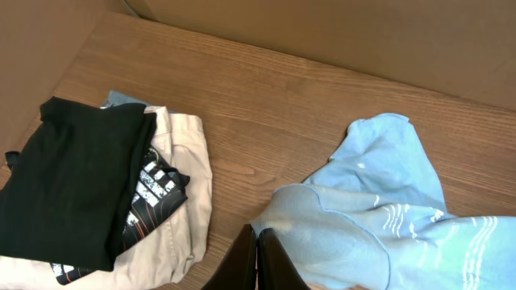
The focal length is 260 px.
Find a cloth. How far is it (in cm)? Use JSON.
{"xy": [67, 193], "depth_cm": 32.4}
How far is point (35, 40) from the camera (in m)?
0.49
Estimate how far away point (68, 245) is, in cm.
30.3
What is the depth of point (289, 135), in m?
0.48
